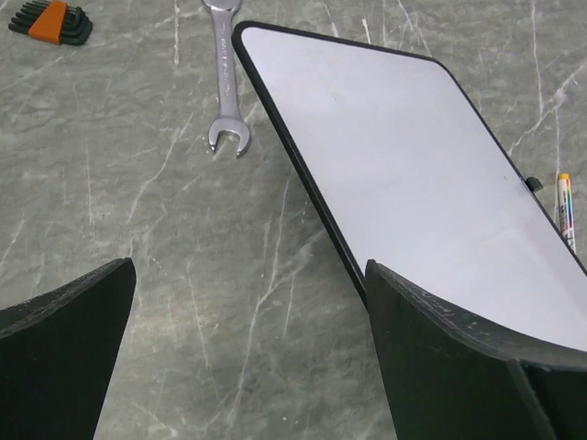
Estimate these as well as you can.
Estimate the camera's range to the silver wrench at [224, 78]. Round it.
0.42 m

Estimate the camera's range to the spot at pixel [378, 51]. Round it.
0.36 m

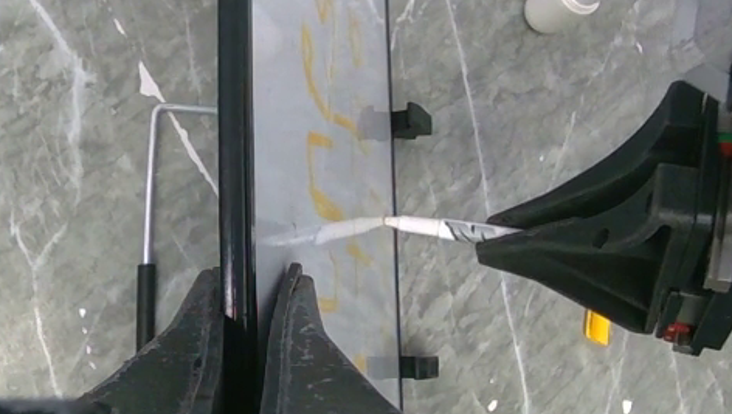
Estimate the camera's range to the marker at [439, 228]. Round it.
0.34 m

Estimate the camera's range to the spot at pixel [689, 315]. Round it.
0.27 m

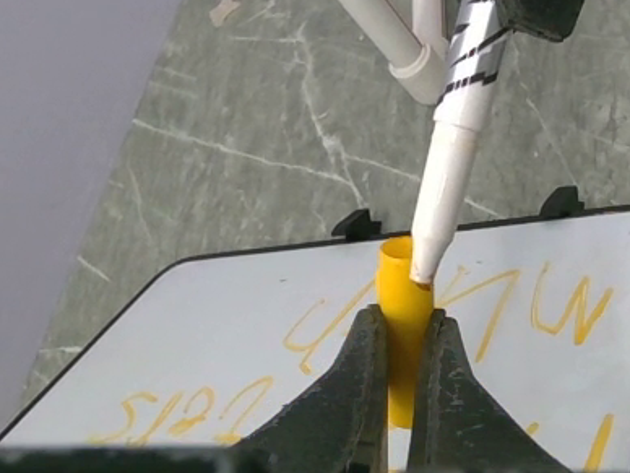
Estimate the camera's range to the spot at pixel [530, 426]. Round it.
0.27 m

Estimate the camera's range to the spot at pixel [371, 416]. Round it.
0.09 m

